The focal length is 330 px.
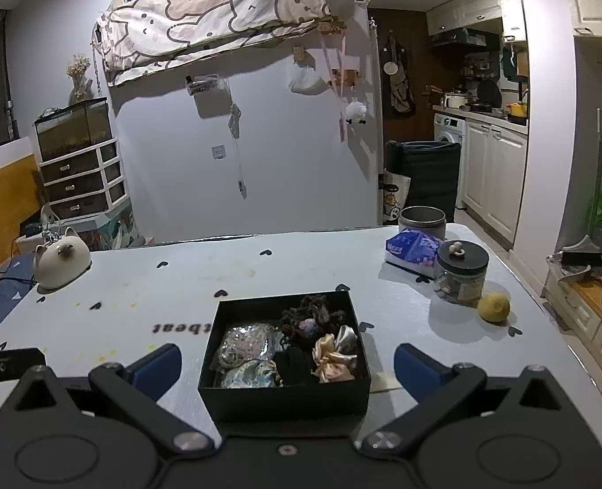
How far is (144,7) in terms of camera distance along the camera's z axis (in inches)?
40.00

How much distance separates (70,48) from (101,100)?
1.234 feet

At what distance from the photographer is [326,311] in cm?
45.9

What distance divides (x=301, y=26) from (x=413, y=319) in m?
1.137

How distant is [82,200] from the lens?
118.1cm

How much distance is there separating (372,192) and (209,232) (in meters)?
0.770

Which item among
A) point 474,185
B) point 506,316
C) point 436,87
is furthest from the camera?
point 436,87

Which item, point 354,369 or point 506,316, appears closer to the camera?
point 354,369

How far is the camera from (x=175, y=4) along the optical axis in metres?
1.023

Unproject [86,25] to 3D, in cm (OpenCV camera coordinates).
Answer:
(-96.6, -103.5, 102.2)

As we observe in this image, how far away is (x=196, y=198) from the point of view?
144.7cm

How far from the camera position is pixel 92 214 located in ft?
3.946

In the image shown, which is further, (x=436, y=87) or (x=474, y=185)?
(x=436, y=87)

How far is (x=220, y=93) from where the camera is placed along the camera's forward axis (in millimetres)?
1238

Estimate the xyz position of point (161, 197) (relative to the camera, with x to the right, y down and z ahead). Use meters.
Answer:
(-0.650, -0.229, 1.440)

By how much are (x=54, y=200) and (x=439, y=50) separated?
141.27 inches

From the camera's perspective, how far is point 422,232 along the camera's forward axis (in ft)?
2.127
